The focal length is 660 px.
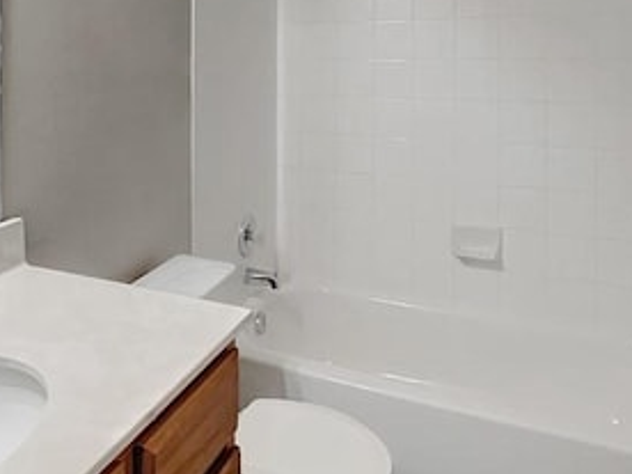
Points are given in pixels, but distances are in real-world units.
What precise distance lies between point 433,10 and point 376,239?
902 mm

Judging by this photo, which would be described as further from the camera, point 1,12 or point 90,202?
point 90,202

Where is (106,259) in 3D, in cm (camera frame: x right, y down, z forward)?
(-56, 6, 168)

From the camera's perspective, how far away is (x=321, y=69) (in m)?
2.67

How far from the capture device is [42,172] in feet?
4.63

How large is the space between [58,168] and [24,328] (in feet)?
1.82

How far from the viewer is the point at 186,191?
2051mm

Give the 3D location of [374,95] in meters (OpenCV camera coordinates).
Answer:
(0.21, -0.57, 2.63)

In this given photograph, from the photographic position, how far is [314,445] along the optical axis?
64.0 inches

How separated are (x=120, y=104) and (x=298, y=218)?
1.25 meters

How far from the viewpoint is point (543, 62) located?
2430 mm

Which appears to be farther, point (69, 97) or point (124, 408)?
point (69, 97)

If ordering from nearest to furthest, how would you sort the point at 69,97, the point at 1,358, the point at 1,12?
the point at 1,358 < the point at 1,12 < the point at 69,97

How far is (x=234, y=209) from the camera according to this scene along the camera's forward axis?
2.41 meters

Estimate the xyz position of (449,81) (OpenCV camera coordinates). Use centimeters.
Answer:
(48, -59, 254)

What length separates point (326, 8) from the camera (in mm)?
2620

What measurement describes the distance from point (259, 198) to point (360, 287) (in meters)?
0.54

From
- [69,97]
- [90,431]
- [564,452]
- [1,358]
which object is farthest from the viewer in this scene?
[564,452]

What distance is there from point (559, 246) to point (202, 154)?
130cm

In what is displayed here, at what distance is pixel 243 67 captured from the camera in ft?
7.86

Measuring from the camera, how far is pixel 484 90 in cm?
251

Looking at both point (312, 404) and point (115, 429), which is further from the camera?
point (312, 404)

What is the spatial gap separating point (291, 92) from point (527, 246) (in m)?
1.07
